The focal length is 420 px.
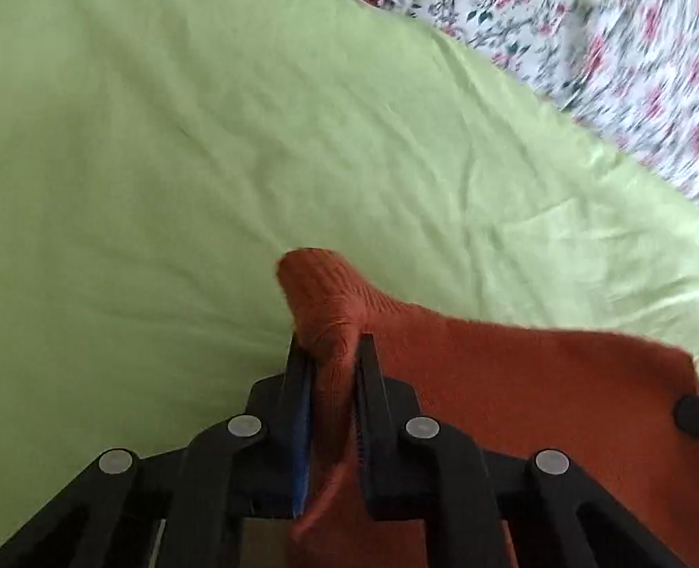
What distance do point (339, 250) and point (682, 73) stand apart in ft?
1.830

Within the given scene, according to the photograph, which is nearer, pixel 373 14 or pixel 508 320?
pixel 508 320

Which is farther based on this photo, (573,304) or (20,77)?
(573,304)

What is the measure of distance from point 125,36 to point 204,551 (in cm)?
28.4

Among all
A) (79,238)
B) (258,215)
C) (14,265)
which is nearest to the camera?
(14,265)

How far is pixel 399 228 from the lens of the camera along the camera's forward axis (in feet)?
0.808

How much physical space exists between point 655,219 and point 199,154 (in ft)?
1.727

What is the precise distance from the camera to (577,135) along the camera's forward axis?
411 mm

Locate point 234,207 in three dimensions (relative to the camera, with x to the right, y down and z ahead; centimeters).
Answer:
(-5.6, -3.7, 20.0)

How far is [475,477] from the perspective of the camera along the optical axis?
69mm

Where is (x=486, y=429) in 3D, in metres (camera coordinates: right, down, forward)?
(0.054, 0.059, 0.156)

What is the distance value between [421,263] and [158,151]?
0.157m

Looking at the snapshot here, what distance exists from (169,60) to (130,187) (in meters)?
0.105

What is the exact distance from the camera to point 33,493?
0.098 metres

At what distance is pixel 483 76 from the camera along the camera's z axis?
1.178 ft

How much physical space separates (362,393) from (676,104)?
2.048ft

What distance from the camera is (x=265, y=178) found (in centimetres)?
21.7

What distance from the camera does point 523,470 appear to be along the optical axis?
76 millimetres

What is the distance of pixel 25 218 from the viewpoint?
143 millimetres

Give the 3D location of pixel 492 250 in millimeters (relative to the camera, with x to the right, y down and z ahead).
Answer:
(98, -22, 278)

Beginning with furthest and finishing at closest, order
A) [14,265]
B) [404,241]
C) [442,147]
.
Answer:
[442,147], [404,241], [14,265]

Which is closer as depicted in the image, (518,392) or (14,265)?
(14,265)

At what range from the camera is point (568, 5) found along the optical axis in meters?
0.328
